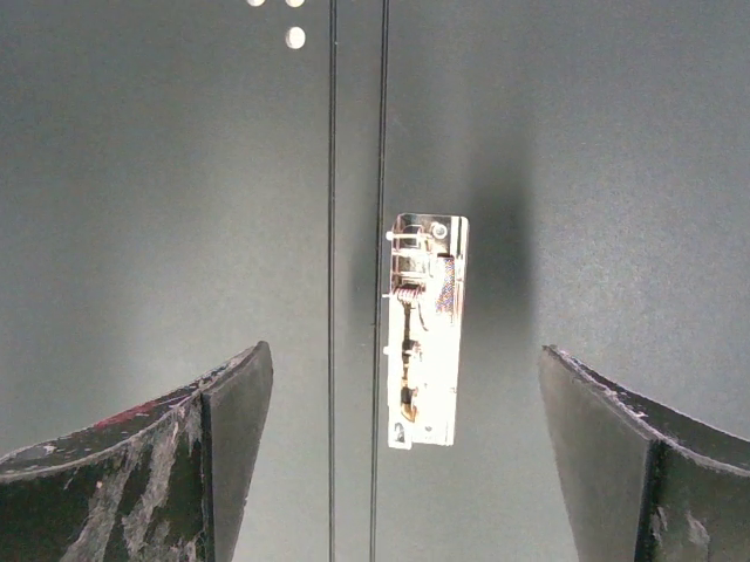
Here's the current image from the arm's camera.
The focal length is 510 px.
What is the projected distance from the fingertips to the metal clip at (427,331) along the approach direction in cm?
4.3 cm

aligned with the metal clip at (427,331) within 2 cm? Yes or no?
no

